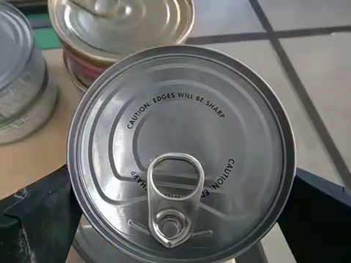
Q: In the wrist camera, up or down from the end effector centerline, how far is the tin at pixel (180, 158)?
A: 0.013m up
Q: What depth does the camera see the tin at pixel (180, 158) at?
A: 0.093m
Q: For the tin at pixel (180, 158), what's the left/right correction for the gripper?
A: 0.002m to the left
